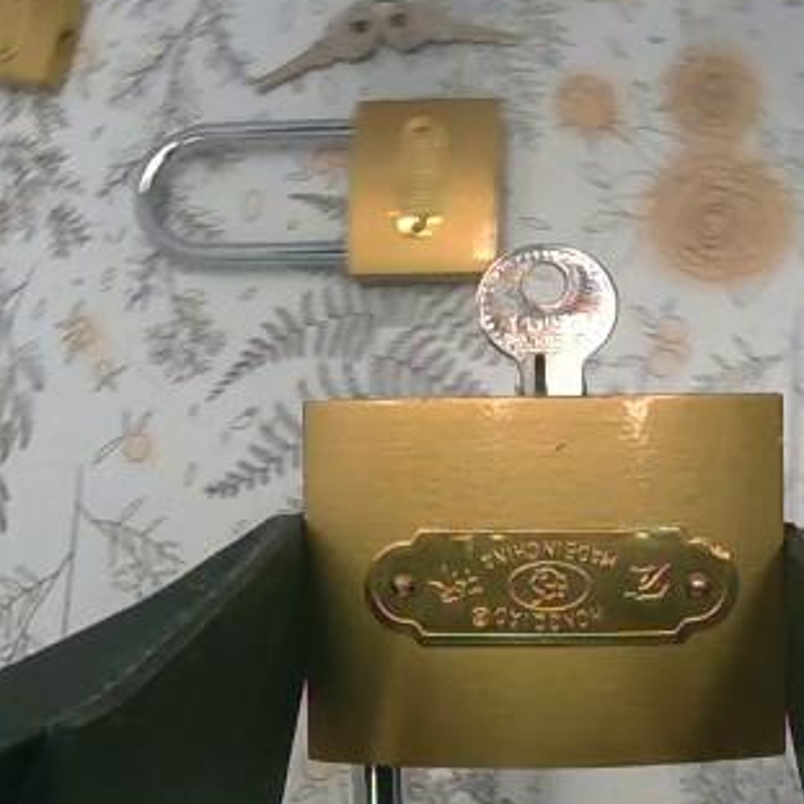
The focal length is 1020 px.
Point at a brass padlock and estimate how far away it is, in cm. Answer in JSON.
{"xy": [21, 34], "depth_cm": 32.4}
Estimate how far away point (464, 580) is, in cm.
13.4
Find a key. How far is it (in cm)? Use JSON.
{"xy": [544, 298], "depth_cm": 14.0}
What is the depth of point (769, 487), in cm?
13.8
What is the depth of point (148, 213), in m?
0.311
